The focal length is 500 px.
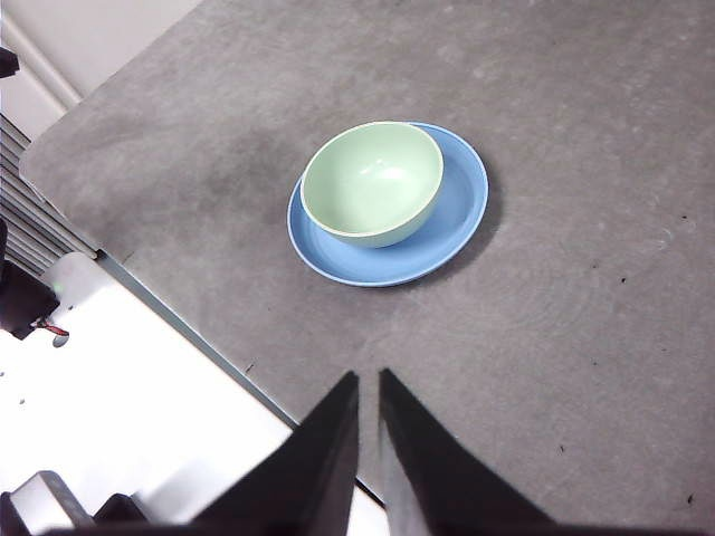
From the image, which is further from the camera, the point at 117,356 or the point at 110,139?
the point at 110,139

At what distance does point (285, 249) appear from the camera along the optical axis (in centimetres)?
52.0

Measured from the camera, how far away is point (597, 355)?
387 millimetres

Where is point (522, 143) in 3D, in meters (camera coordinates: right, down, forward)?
(0.158, -0.125, 0.511)

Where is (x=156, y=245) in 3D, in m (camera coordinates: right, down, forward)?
(-0.234, -0.024, 0.566)

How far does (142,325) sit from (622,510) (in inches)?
17.52

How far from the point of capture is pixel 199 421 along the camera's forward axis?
44.2 centimetres

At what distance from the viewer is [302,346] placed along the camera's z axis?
45.5cm

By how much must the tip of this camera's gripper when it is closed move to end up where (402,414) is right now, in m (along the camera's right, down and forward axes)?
(0.006, -0.001, -0.026)

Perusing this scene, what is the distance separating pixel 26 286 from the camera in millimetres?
512

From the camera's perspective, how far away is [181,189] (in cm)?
60.4

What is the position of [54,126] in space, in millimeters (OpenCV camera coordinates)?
(-457, -205, 741)

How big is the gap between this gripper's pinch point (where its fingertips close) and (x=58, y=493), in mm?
292

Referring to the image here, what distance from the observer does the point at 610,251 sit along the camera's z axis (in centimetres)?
42.8

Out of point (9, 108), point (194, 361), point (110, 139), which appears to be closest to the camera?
point (194, 361)

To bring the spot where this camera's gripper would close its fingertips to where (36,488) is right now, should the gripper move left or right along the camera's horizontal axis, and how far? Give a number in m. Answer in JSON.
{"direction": "left", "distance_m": 0.205}

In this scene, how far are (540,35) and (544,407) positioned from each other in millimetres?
433

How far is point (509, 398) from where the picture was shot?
38.7cm

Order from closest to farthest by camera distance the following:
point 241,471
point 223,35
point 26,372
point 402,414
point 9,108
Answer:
1. point 402,414
2. point 241,471
3. point 26,372
4. point 223,35
5. point 9,108

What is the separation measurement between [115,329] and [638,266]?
1.620 ft

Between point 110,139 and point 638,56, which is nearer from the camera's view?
point 638,56

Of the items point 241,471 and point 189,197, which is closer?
point 241,471

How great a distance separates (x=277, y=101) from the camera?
0.644 m

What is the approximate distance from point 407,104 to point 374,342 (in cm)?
29.5

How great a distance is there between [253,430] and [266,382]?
0.041 metres

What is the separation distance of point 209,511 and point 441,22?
679 mm

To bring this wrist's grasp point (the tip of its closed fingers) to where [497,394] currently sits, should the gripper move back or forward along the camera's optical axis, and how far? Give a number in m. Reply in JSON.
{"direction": "forward", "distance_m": 0.267}
